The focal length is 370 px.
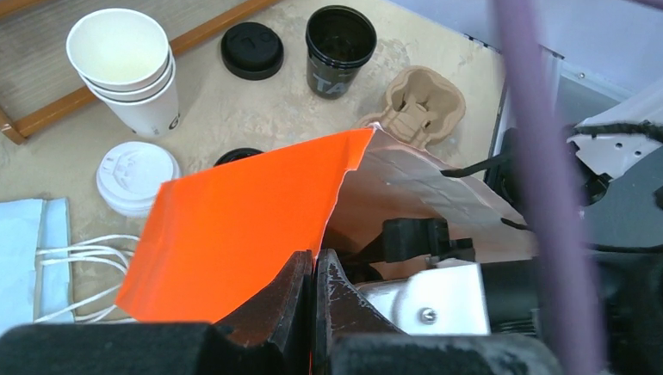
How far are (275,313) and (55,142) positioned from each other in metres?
0.50

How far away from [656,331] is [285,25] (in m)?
0.57

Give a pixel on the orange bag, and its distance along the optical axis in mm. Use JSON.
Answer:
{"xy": [241, 235], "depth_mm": 194}

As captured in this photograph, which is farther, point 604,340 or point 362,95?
point 362,95

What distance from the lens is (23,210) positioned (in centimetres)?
40.1

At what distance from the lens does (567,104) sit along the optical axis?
629 mm

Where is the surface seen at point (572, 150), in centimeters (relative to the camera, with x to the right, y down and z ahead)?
(27.0, -4.1, 40.9)

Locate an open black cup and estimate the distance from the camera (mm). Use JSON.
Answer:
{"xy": [341, 39], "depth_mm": 501}

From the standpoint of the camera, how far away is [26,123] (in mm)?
428

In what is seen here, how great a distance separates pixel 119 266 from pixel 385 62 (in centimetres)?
46.8

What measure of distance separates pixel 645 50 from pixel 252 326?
78.2 cm

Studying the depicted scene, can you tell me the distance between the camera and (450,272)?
0.13 metres

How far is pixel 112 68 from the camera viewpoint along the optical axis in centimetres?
36.2

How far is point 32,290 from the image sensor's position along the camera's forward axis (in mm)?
378

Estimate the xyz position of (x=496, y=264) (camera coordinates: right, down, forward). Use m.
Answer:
(0.087, 0.041, 0.194)

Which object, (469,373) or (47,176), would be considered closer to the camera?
(469,373)

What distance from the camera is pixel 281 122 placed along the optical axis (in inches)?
20.46

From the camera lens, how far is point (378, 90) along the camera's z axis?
1.871 ft

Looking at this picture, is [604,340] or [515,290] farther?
[515,290]
